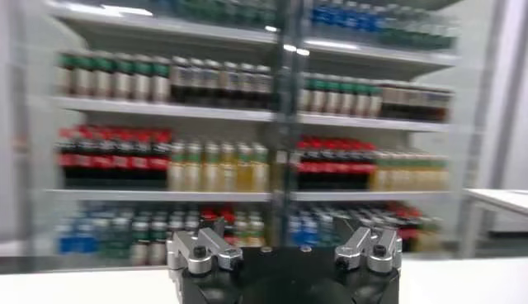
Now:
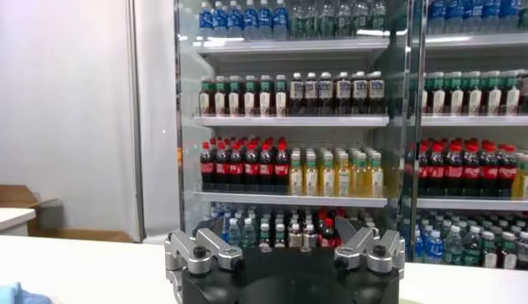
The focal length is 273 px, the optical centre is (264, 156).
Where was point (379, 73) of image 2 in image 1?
[265, 68]
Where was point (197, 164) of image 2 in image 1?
[51, 156]
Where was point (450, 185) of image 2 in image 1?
[325, 179]
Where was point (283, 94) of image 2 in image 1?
[165, 80]
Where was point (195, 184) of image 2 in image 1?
[48, 180]
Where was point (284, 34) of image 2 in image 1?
[168, 12]
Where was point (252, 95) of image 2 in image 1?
[128, 77]
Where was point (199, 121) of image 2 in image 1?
[57, 102]
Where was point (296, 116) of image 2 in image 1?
[179, 106]
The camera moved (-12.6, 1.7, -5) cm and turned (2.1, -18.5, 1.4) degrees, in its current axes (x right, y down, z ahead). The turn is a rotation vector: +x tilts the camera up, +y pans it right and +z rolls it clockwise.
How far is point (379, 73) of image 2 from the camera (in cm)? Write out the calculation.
Same point in image 1: (265, 68)
Lens distortion: small
Without the rotation = (265, 68) rotated by (-2.1, 18.5, -1.4) degrees = (354, 73)
Disparity in x = 354 - 379 = -25 px
Pixels from centre = 354 - 264 = 90 px
Depth = (focal length * move right - pixels from centre * move ahead) / disparity = (273 * (-12.6) - 90 * (-5)) / (-25) = (-3439.8 - (-450)) / (-25) = -2989.8 / (-25) = 119.6 cm
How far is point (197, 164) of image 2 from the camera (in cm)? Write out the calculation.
Same point in image 1: (51, 156)
Lens distortion: small
Without the rotation = (51, 156) rotated by (-2.1, 18.5, -1.4) degrees = (168, 169)
Disparity in x = 168 - 197 = -29 px
Pixels from centre = 168 - 264 = -96 px
Depth = (focal length * move right - pixels from centre * move ahead) / disparity = (273 * (-12.6) - (-96) * (-5)) / (-29) = (-3439.8 - 480) / (-29) = -3919.8 / (-29) = 135.2 cm
